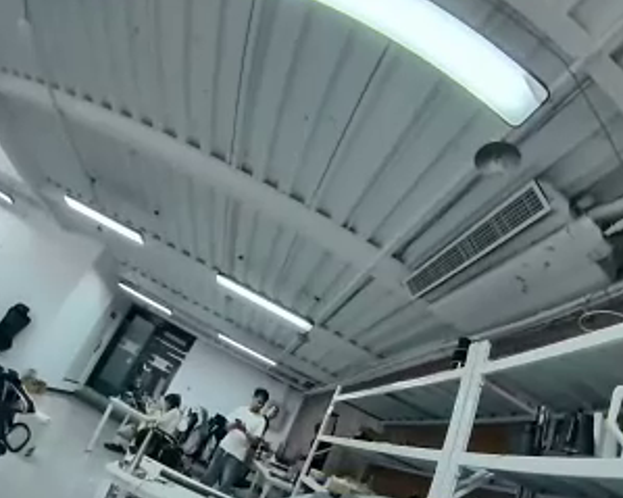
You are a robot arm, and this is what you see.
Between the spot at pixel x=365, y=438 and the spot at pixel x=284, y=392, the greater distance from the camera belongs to the spot at pixel x=284, y=392.
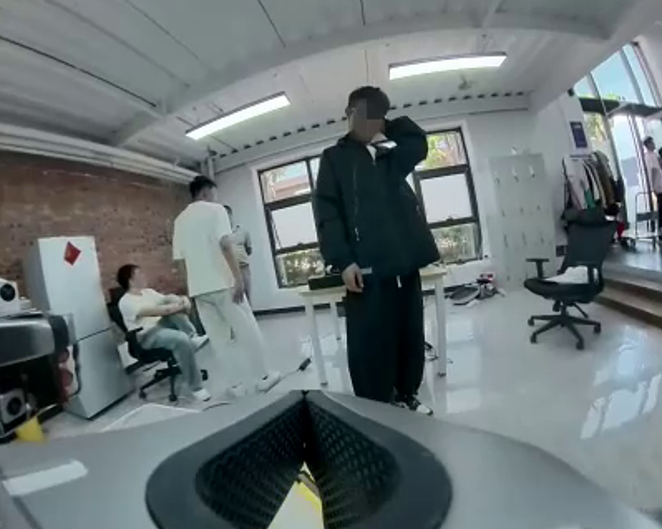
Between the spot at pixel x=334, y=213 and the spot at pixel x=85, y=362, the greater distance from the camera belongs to the spot at pixel x=85, y=362.
